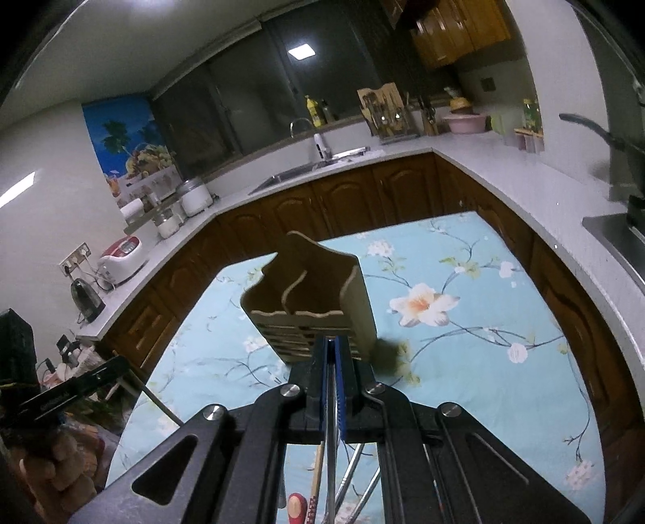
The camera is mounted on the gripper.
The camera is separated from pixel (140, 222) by 146.6cm.
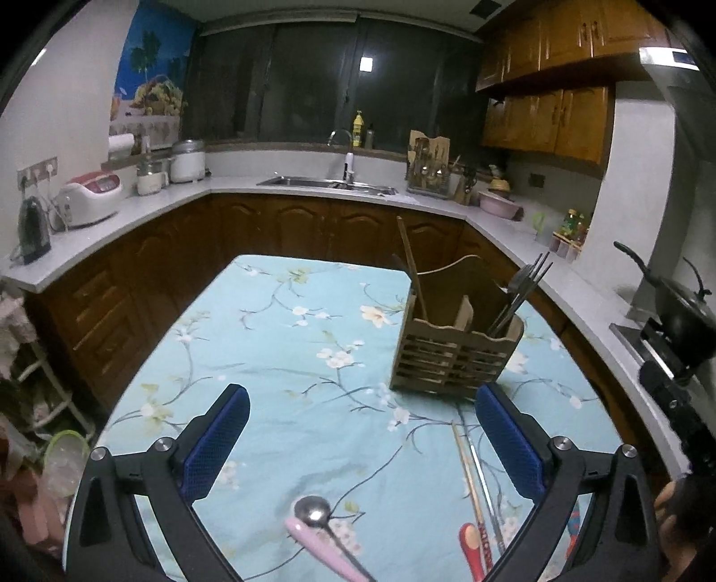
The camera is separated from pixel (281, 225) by 142.4cm.
